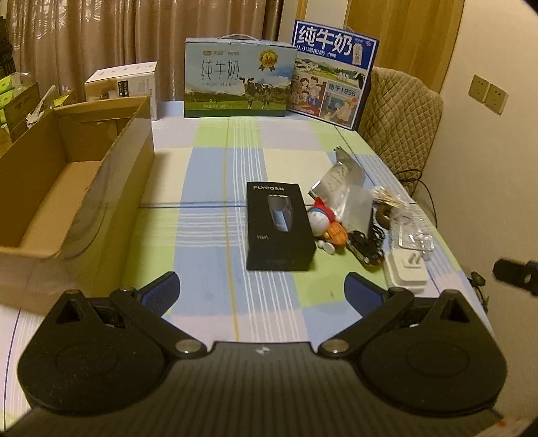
Q1. To pick up the black FLYCO shaver box at (281,238), how wide is it across?
Options: 3.1 inches | 4.4 inches
A1. 3.1 inches

Q2. how far away is the cardboard box at (135,79) from the camera in this shot
Options: 10.6 inches | 18.3 inches | 6.1 inches
A2. 18.3 inches

Q3. how far away is the black FLYCO shaver box at (281,238) from the cardboard box at (135,79)
Options: 40.2 inches | 19.5 inches
A3. 19.5 inches

Q4. the depth at the black FLYCO shaver box at (281,238)?
Options: 11.3 inches | 16.0 inches
A4. 11.3 inches

